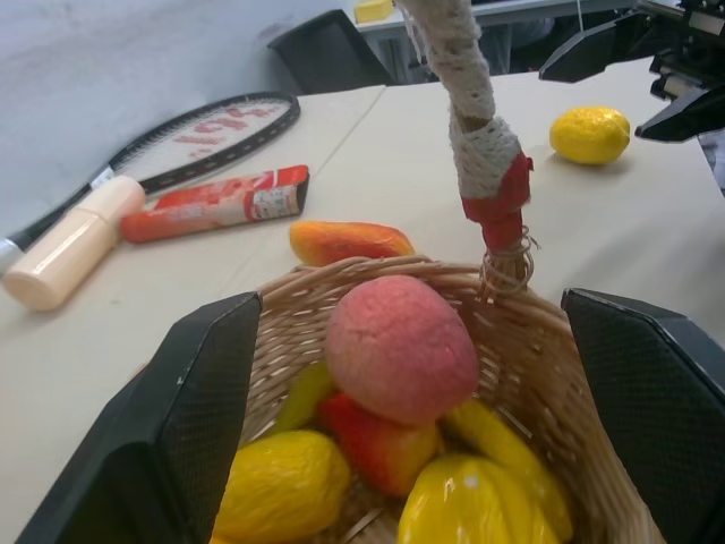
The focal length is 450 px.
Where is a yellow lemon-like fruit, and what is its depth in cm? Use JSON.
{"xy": [589, 135], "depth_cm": 37.7}
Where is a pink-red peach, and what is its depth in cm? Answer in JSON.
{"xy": [399, 348], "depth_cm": 15.9}
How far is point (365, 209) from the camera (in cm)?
41.7
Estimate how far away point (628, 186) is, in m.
0.360
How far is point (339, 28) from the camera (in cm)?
122.5
